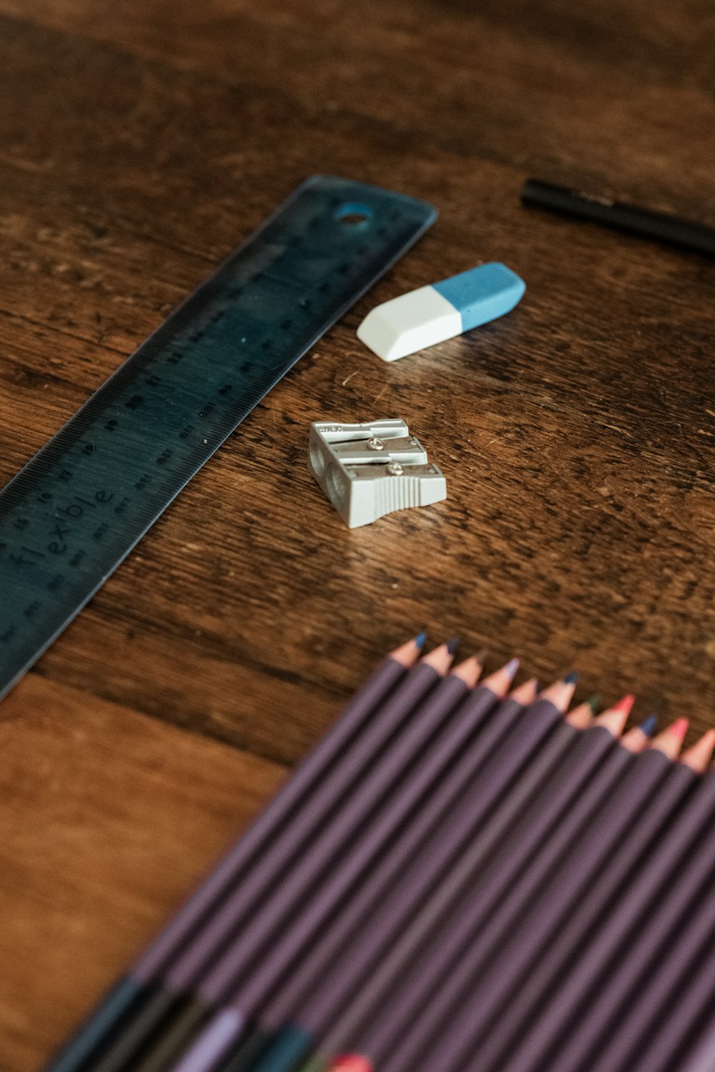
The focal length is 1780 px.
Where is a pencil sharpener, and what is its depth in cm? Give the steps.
Location: (372, 469)
Edges: (309, 450), (446, 490)
Span in the image = √((446 - 309)² + (490 - 450)²) = 143 px
Physical span ≈ 3.5 cm
Distance = focal length × physical span / span in the image = 1780 × 3.5 / 143 = 43.6 cm
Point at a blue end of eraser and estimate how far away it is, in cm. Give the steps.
Location: (482, 293)
Edges: (442, 297), (525, 285)
Span in the image = √((525 - 442)² + (297 - 285)²) = 84 px
Physical span ≈ 2.3 cm
Distance = focal length × physical span / span in the image = 1780 × 2.3 / 84 = 48.7 cm
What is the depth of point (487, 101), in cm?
58.1
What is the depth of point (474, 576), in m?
0.417
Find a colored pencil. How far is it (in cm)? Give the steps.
Location: (474, 887)
Edges: (329, 1052), (628, 698)
Span in the image = √((628 - 329)² + (1052 - 698)²) = 463 px
Physical span ≈ 9.2 cm
Distance = focal length × physical span / span in the image = 1780 × 9.2 / 463 = 35.4 cm
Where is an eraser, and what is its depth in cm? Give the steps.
Location: (440, 310)
Edges: (361, 340), (522, 280)
Span in the image = √((522 - 361)² + (340 - 280)²) = 172 px
Physical span ≈ 4.6 cm
Distance = focal length × physical span / span in the image = 1780 × 4.6 / 172 = 47.6 cm
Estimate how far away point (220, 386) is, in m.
0.459
